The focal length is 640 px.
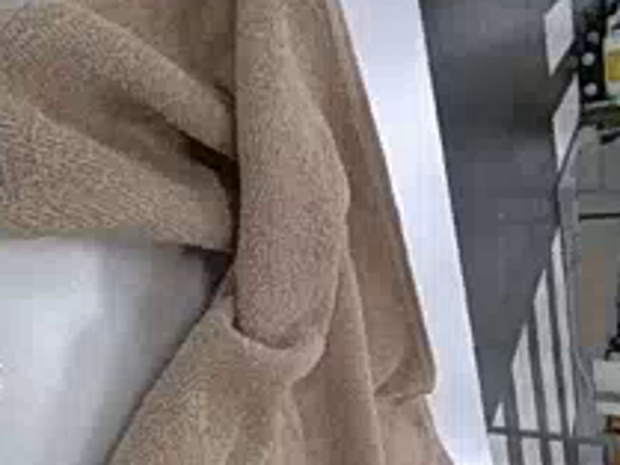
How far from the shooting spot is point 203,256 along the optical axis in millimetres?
293

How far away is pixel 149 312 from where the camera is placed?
10.16 inches

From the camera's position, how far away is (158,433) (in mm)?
238

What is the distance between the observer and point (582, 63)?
8368 mm

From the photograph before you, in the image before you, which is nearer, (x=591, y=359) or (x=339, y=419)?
(x=339, y=419)

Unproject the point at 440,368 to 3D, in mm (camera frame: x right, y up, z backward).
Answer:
(114, -123, -588)

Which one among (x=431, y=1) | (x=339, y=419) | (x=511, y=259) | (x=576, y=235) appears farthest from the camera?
(x=576, y=235)

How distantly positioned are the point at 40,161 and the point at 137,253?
66 mm

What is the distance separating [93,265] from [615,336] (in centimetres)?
1051.0

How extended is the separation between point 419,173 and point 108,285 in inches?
14.21

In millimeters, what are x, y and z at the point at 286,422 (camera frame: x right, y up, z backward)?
(-13, -97, -323)

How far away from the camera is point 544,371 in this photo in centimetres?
560.0

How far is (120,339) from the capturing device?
24.2 cm

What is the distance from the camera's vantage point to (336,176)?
29.6 cm

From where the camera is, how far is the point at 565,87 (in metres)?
7.265

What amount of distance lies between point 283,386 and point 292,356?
14 millimetres

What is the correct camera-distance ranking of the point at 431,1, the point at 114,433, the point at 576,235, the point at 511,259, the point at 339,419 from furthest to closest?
the point at 576,235 → the point at 511,259 → the point at 431,1 → the point at 339,419 → the point at 114,433

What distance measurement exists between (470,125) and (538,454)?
2956 millimetres

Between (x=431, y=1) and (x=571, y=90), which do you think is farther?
(x=571, y=90)

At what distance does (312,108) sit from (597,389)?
8.124 m

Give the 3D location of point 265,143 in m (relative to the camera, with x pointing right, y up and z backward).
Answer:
(-0.019, 0.035, -0.261)

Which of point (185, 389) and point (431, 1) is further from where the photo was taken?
point (431, 1)

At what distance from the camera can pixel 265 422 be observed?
0.909ft
